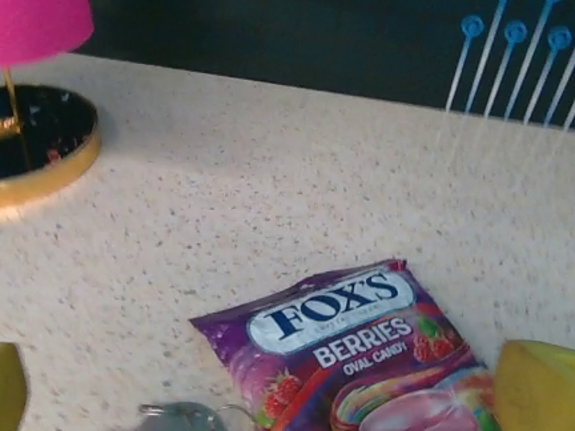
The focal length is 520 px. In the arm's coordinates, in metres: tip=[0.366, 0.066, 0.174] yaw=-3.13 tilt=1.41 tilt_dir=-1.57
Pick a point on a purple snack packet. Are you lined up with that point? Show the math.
Purple snack packet: at (365, 390)
Going straight down, the gripper lands: below the image
Gap right in the image ≈ 0.059 m
Gap up in the image ≈ 0.080 m
Image right, in the arm's axes = (cos(yaw), sin(yaw)) = (cos(-3.13), sin(-3.13)) = (-1.000, -0.012)
Image up, in the arm's axes = (-sin(yaw), cos(yaw)) = (0.012, -1.000)
Move = gap right * image right + gap up * image up = 0.059 * (-1.000, -0.012) + 0.080 * (0.012, -1.000) = (-0.058, -0.081) m
Target = tip + move = (0.366, 0.066) + (-0.058, -0.081) = (0.308, -0.015) m
Distance to move = sqrt((-0.058)^2 + (-0.081)^2) = 0.100 m
Lined up (within 0.02 m)? 0.100 >= 0.02, so no
